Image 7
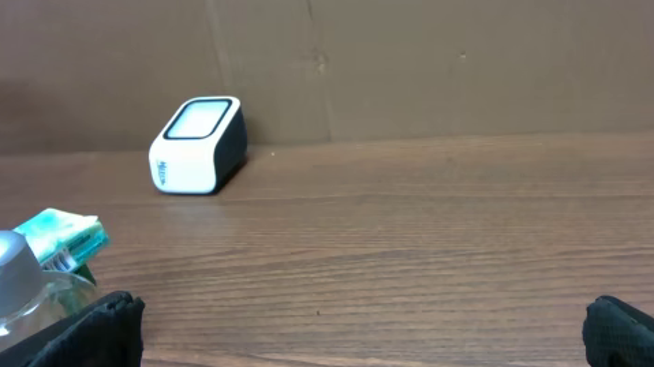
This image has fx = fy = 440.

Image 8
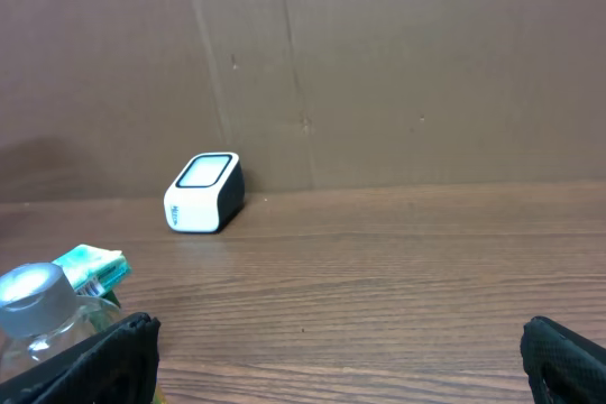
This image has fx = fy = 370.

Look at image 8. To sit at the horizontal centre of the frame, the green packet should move right.
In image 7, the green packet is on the left.
